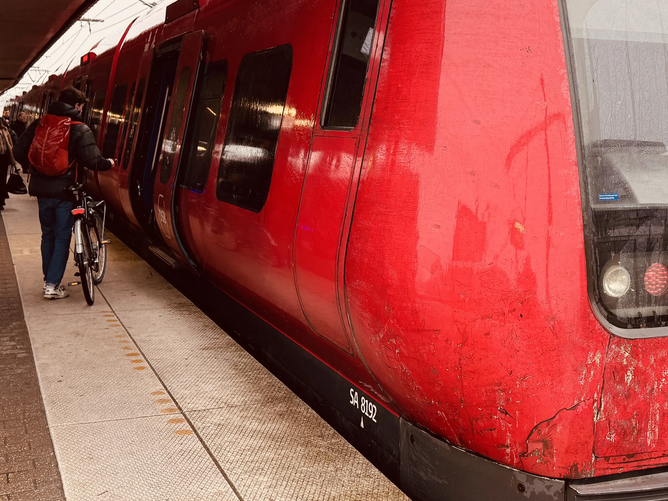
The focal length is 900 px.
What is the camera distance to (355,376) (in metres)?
4.09

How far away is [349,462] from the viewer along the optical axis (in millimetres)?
4099

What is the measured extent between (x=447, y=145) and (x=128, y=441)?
7.84 feet

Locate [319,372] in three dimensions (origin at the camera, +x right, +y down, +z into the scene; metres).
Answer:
(-0.07, 0.62, 4.73)

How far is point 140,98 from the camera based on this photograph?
369 inches

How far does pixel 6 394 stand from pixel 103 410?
761 mm

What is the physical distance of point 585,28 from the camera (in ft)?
9.61

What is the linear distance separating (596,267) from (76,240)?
19.1ft

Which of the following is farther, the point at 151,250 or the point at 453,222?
the point at 151,250

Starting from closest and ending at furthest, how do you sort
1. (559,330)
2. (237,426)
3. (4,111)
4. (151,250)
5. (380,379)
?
(559,330) → (380,379) → (237,426) → (151,250) → (4,111)

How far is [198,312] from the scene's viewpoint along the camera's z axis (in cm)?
731

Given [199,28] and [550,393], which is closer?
[550,393]

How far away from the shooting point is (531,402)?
9.17 ft

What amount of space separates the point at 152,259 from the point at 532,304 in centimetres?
813

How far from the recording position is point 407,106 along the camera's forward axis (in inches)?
121

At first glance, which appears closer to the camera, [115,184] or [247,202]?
[247,202]

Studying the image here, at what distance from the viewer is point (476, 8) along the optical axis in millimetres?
2886

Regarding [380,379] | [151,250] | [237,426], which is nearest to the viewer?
[380,379]

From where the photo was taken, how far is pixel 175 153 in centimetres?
724

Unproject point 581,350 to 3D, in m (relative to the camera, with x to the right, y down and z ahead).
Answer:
(0.76, 0.31, 2.76)

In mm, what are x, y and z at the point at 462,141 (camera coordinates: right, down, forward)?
(413, -352, 2862)

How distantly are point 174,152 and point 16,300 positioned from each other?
2.05 meters

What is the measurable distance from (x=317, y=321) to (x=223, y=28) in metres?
2.91
